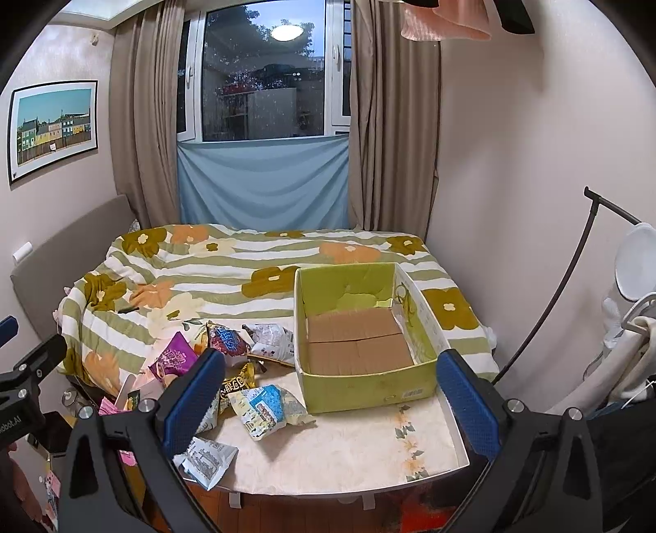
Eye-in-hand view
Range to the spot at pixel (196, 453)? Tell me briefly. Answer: 26.2 centimeters from the camera.
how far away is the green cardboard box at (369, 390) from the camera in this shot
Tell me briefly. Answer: About 34.7 centimeters.
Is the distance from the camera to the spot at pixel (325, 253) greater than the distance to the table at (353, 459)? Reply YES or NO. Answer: YES
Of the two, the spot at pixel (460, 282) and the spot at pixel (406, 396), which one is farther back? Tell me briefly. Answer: The spot at pixel (460, 282) lies farther out.
